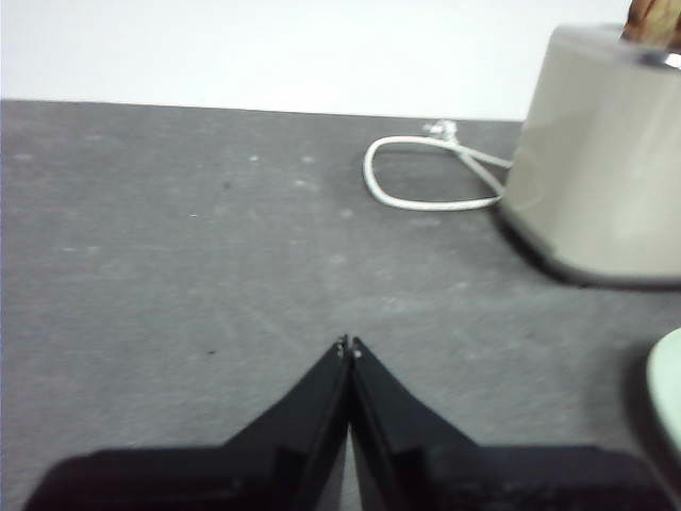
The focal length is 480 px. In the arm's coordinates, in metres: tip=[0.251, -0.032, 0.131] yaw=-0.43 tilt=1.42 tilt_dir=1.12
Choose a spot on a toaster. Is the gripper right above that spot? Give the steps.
Toaster: at (600, 160)
Spot straight below the gripper: below the image
Offset right in the image ≈ 0.182 m
Offset up in the image ≈ 0.235 m
Image right, in the arm's axes = (cos(yaw), sin(yaw)) = (cos(-0.43), sin(-0.43)) = (0.909, -0.417)
Image up, in the arm's axes = (-sin(yaw), cos(yaw)) = (0.417, 0.909)
Move = offset right × image right + offset up × image up = 0.182 × (0.909, -0.417) + 0.235 × (0.417, 0.909) = (0.263, 0.138) m
Goal = tip + move = (0.251, -0.032) + (0.263, 0.138) = (0.514, 0.106) m
Distance to move = √(0.263² + 0.138²) = 0.297 m
Lined up (within 0.02 m)? 0.297 ≥ 0.02, so no
